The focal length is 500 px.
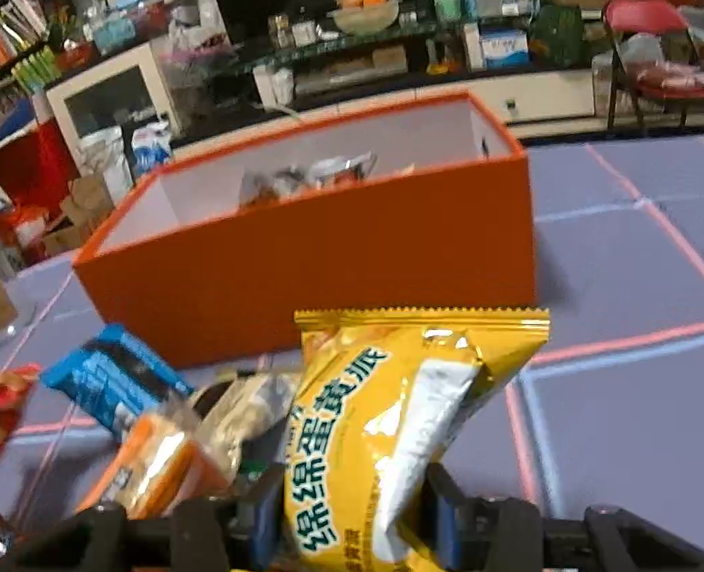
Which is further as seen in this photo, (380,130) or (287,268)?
(380,130)

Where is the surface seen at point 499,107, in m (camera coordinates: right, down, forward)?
(0.451, -0.566, 1.483)

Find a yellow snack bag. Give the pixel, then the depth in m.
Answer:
(387, 443), 0.112 m

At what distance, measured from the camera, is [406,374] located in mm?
119

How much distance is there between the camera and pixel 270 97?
1.57 metres

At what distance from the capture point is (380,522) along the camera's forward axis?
104mm

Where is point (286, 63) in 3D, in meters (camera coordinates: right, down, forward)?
(-0.219, -0.747, 1.582)

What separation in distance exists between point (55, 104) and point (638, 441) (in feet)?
6.77

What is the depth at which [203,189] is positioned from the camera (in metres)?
0.45

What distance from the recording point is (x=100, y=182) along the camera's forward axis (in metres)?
1.67

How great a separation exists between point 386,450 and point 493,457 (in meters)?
0.14

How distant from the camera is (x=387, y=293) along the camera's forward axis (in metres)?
0.31

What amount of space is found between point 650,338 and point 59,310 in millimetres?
551

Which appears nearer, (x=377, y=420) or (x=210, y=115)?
(x=377, y=420)

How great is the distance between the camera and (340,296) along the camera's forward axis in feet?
1.01

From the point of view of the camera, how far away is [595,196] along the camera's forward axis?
0.41 meters

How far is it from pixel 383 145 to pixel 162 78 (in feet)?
4.90

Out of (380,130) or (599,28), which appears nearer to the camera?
(380,130)
